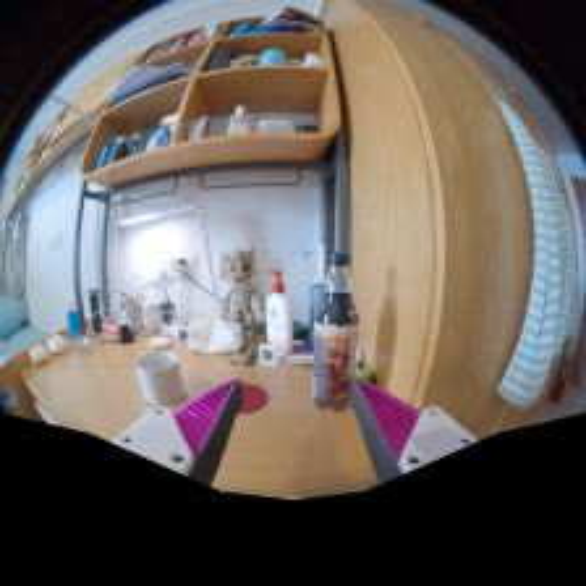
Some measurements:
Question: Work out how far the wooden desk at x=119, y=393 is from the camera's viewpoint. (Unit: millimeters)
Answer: ~298 mm

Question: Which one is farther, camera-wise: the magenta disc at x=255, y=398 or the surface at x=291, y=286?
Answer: the surface at x=291, y=286

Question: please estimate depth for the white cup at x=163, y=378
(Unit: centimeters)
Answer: ~29.8 cm

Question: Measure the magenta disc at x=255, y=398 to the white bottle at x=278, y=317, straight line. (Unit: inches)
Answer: ~8.4 in

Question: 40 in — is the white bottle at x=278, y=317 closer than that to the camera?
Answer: yes

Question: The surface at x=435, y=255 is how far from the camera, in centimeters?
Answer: ~23.3 cm

